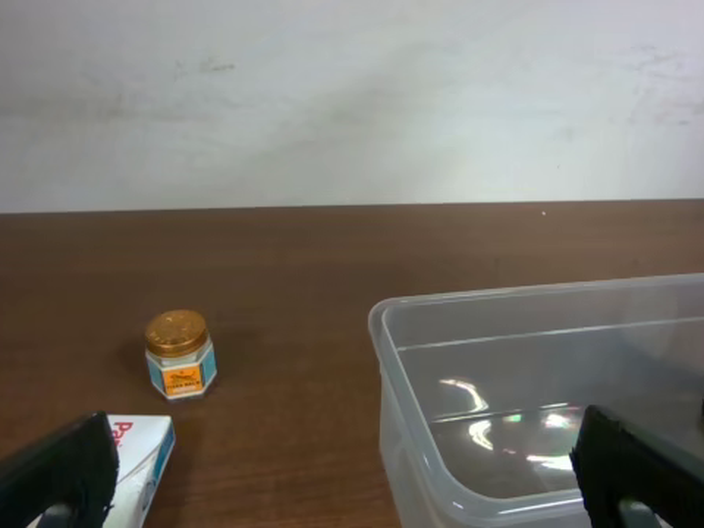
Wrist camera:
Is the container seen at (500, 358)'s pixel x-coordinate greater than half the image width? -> Yes
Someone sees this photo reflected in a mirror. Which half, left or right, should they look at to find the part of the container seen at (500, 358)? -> Left
